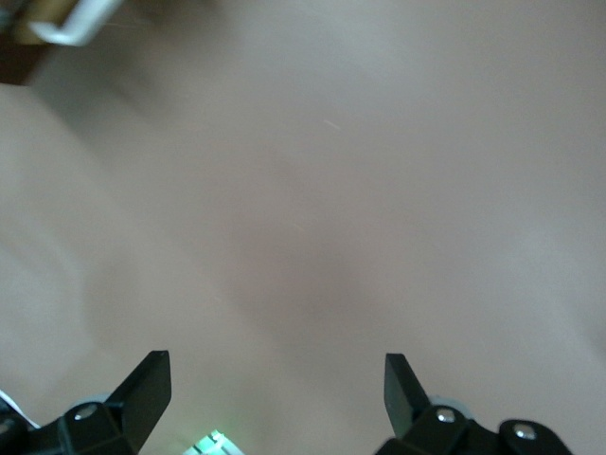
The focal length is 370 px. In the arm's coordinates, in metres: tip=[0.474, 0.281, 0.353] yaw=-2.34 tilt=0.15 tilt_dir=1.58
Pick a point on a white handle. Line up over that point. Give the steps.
White handle: at (89, 14)
Where the gripper would land: (323, 214)
Offset right in the picture ≈ -0.218 m
Offset up in the picture ≈ 0.219 m
Picture right, in the arm's axes = (cos(yaw), sin(yaw)) = (cos(-2.34), sin(-2.34)) = (-0.696, -0.718)
Picture up, in the arm's axes = (-sin(yaw), cos(yaw)) = (0.718, -0.696)
Move = offset right × picture right + offset up × picture up = -0.218 × (-0.696, -0.718) + 0.219 × (0.718, -0.696) = (0.309, 0.004) m
Target = tip + move = (0.474, 0.281) + (0.309, 0.004) = (0.783, 0.285) m
Length of the move = √(0.309² + 0.004²) = 0.309 m
Lined up before the move (within 0.02 m)? 0.309 ≥ 0.02, so no
